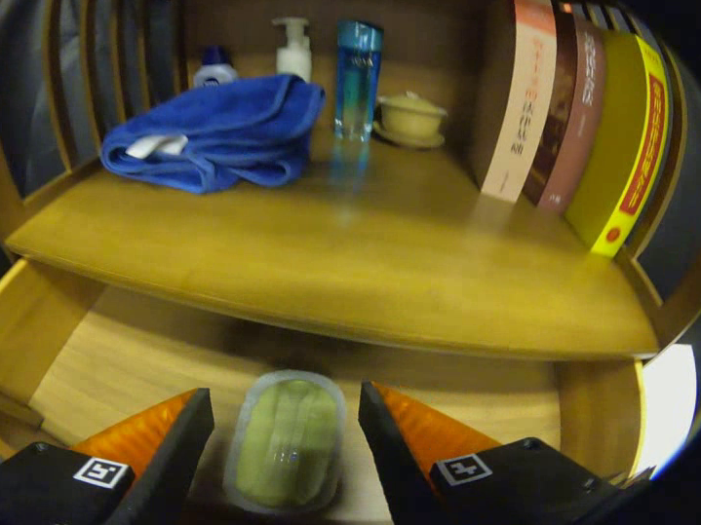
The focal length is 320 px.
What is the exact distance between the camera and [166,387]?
210mm

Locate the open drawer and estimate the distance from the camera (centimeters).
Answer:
(120, 362), 21.4 centimeters

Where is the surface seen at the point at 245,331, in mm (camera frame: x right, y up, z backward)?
(-92, -71, -267)

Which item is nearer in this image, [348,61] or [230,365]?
[230,365]

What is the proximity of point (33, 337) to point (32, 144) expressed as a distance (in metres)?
0.22

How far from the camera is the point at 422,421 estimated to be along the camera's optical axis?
0.11 metres

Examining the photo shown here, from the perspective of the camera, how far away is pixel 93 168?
9.88 inches

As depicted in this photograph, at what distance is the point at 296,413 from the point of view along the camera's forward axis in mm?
197

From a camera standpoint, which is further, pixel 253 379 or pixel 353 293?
pixel 253 379

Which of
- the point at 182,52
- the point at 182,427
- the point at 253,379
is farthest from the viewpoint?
the point at 182,52

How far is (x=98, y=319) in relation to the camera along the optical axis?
0.786 ft

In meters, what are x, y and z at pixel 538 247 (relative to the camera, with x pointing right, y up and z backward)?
(0.164, 0.015, -0.240)

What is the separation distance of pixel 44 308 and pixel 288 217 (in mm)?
239

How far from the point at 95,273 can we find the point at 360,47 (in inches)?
14.94

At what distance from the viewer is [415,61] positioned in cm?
35.8

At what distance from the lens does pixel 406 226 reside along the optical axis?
0.763 feet

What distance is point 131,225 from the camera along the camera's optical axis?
0.19 m

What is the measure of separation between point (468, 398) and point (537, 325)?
12.4 cm

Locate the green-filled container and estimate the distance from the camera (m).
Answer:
[286, 441], 0.181 m
